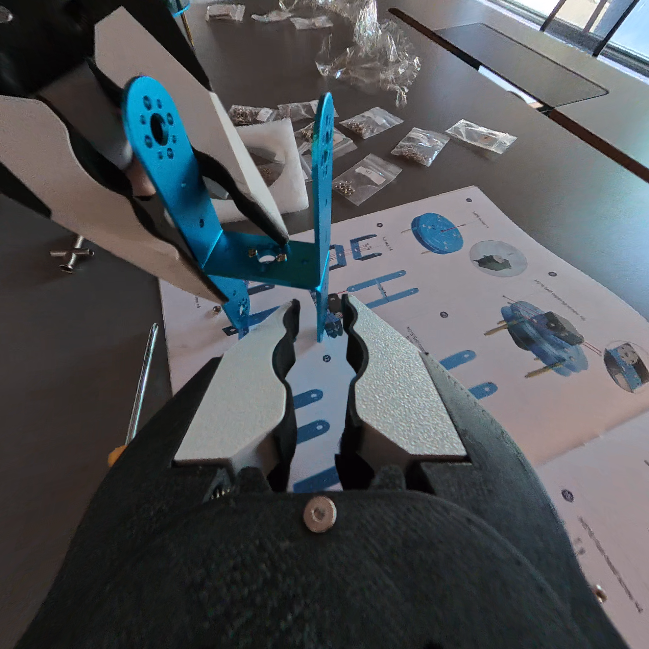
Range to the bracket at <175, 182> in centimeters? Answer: 9.6
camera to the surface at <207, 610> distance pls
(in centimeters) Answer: 4.0
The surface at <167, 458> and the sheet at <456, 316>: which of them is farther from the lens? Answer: sheet at <456, 316>
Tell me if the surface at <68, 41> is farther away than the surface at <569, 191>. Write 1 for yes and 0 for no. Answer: 0
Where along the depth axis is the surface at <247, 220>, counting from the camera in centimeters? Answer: 23.3
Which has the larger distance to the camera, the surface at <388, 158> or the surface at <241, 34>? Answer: surface at <241, 34>
